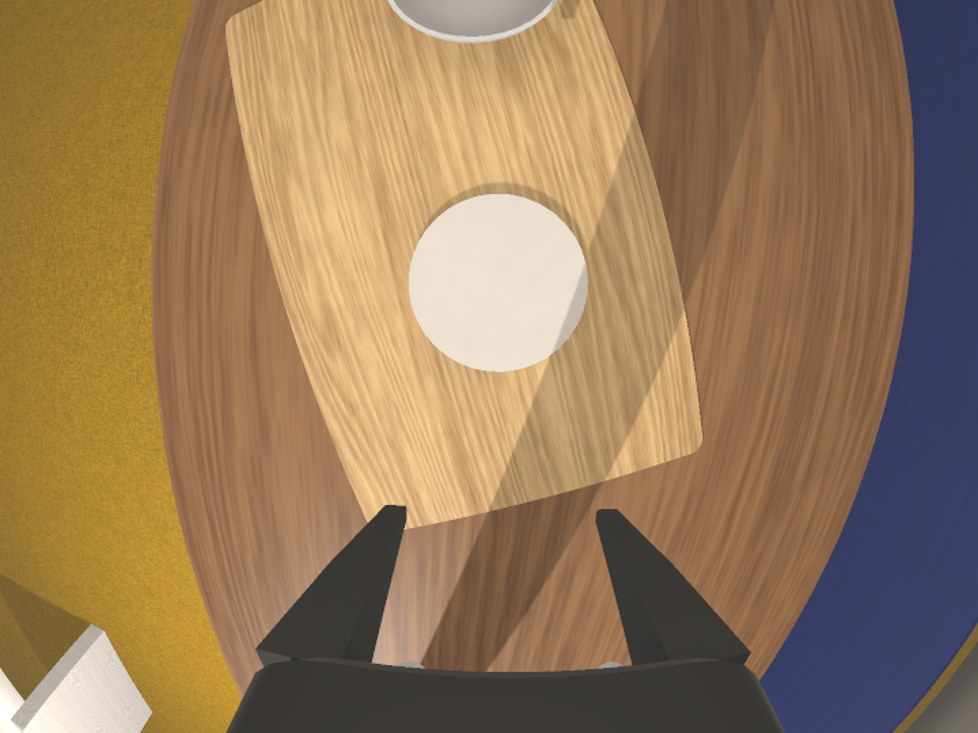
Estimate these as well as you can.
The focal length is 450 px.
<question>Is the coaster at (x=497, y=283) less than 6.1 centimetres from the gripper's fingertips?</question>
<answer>no</answer>
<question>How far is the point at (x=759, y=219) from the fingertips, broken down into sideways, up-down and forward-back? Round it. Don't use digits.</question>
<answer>right by seventeen centimetres / up by twelve centimetres / forward by thirteen centimetres</answer>
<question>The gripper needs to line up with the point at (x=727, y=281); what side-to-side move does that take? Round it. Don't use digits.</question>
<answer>right by fifteen centimetres</answer>
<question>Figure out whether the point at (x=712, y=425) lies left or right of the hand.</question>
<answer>right</answer>
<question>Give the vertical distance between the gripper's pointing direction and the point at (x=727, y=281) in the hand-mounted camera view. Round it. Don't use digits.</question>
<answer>up by seven centimetres</answer>
